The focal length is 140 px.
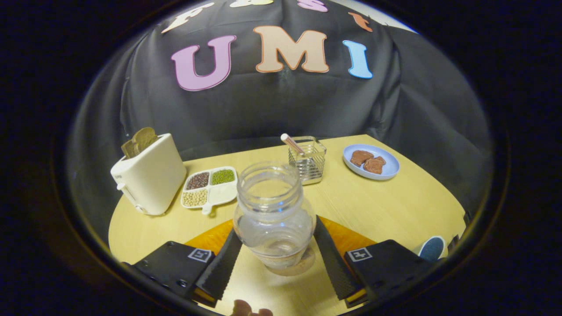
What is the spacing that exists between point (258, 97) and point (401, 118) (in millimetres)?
1048

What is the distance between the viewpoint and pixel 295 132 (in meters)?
0.653

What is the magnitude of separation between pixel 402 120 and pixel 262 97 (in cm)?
103.6

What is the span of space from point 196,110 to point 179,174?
32.3 centimetres

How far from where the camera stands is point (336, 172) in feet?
1.255

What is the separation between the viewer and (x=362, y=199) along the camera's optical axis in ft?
0.964

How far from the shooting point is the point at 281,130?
62.9 centimetres

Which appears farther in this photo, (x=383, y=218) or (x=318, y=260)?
(x=383, y=218)

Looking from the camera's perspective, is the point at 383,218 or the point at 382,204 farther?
the point at 382,204

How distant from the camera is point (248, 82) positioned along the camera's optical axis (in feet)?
1.543

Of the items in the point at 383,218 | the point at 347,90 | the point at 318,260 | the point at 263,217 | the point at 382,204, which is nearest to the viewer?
the point at 263,217

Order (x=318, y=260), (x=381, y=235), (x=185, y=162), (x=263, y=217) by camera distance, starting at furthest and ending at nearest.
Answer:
(x=185, y=162)
(x=381, y=235)
(x=318, y=260)
(x=263, y=217)

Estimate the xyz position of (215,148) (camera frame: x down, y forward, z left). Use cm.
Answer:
(-7.9, 58.5, 30.8)

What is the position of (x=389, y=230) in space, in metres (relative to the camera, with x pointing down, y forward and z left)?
(0.161, 0.211, -0.220)

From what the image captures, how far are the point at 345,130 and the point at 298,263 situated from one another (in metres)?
0.733

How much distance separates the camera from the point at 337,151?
494 millimetres

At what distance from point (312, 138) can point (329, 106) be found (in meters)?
0.393

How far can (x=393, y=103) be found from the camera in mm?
730

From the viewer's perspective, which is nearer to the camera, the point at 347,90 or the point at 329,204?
the point at 329,204

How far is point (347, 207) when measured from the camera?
0.905ft

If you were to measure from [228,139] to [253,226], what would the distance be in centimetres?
56.7

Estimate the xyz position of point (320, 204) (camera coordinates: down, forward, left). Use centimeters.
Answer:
(9.7, 28.4, -7.3)

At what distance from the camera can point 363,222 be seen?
0.783 ft
